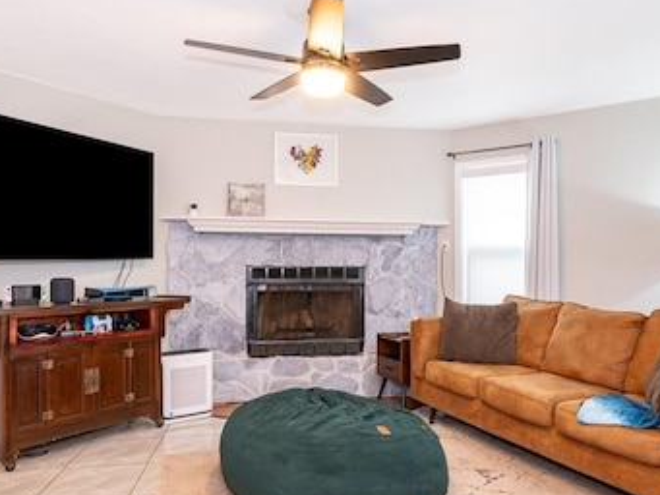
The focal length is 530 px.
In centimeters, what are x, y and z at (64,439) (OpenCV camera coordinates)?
(-189, 138, 375)

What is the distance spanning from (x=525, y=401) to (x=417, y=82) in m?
2.35

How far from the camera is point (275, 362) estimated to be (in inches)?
195

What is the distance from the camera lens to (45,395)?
3419 millimetres

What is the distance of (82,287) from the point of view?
430 centimetres

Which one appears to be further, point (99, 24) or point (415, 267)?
point (415, 267)

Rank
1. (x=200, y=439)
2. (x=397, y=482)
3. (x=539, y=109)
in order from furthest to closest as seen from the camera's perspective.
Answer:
(x=539, y=109), (x=200, y=439), (x=397, y=482)

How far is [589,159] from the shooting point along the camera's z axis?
14.8ft

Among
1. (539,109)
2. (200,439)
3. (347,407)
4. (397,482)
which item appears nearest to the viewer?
(397,482)

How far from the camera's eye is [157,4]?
287cm

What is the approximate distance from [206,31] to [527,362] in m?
3.12

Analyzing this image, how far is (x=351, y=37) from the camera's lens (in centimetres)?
318

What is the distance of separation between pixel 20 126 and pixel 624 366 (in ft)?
14.0

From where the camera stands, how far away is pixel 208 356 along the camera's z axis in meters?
4.50

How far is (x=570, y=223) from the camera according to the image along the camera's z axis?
4.61m

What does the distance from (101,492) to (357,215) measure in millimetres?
3181

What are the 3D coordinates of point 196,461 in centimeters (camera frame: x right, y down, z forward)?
(-85, 137, 332)

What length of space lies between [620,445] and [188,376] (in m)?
3.22

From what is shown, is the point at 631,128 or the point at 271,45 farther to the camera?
the point at 631,128

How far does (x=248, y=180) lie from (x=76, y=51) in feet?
5.96

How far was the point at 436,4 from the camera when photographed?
9.17 feet

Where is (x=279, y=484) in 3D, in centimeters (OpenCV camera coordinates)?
(-23, 111, 240)

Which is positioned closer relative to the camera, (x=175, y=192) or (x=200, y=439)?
(x=200, y=439)
